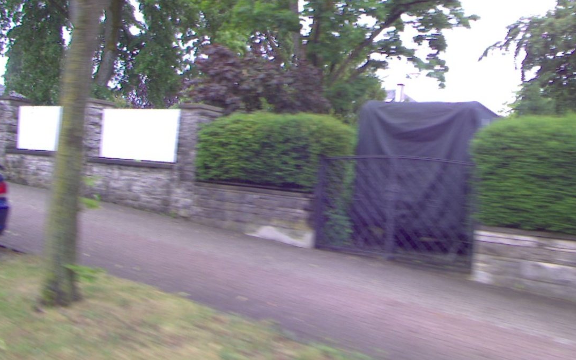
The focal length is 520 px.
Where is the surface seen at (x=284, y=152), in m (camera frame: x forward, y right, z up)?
(9.07, -0.05, 0.45)

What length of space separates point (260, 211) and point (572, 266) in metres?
5.23

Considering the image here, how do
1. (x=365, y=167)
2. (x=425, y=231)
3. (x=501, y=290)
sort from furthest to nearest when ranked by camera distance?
(x=365, y=167) → (x=425, y=231) → (x=501, y=290)

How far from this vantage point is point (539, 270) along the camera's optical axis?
6.23 metres

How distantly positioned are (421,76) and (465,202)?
691 centimetres

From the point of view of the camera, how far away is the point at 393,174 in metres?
7.81

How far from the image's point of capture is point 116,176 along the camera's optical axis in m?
12.0

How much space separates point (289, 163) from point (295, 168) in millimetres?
119

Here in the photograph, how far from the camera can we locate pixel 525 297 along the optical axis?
612cm

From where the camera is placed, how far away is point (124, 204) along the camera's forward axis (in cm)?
1179

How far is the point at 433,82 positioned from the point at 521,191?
7.47m

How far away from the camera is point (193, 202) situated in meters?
10.4

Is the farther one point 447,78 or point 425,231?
point 447,78

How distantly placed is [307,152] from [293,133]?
0.50m

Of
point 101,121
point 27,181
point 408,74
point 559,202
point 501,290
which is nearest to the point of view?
point 559,202

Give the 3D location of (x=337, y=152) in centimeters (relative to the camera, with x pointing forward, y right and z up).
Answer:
(889, 84, 44)

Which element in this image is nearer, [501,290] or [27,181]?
[501,290]

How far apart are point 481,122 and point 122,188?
24.9 feet

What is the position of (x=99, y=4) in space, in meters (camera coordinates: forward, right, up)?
(4.84, -1.57, 1.44)

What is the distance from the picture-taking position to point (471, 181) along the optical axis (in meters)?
7.22

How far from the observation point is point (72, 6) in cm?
479

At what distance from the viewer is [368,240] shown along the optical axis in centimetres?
983

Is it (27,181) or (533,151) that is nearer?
(533,151)
